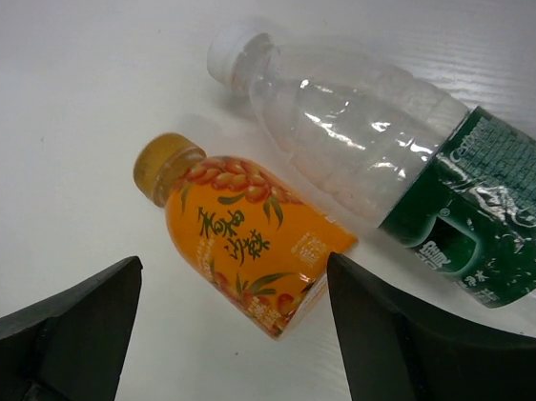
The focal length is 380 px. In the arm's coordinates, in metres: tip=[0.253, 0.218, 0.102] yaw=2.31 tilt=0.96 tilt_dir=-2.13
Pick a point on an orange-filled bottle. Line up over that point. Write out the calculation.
Orange-filled bottle: at (245, 231)
Where the gripper would land: (242, 262)
Offset right in the image ≈ 0.002 m
Offset up in the image ≈ 0.012 m
Image right, in the arm's axes = (cos(yaw), sin(yaw)) = (cos(2.31), sin(2.31)) = (-0.674, 0.739)
Image up, in the arm's axes = (-sin(yaw), cos(yaw)) = (-0.739, -0.674)
Move = offset right × image right + offset up × image up = 0.002 × (-0.674, 0.739) + 0.012 × (-0.739, -0.674) = (-0.010, -0.007) m
New position = tip + move = (0.253, 0.218) + (-0.010, -0.007) = (0.243, 0.211) m
Distance to move = √((-0.010)² + (-0.007)²) = 0.012 m
Lined up before moving (within 0.02 m)? 0.012 < 0.02, so yes
